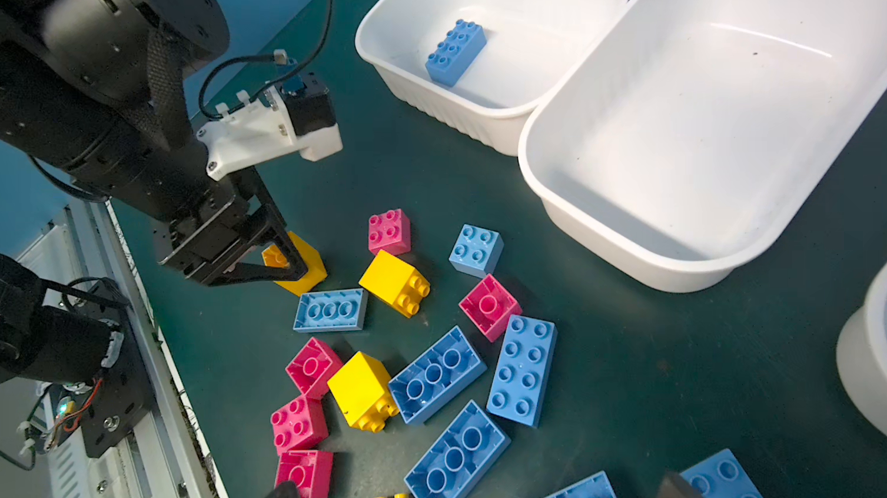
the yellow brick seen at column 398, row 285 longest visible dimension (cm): 4.9
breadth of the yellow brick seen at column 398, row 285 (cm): 3.3
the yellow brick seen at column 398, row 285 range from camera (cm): 30.4
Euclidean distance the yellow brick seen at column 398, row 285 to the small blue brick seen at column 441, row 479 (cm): 13.1
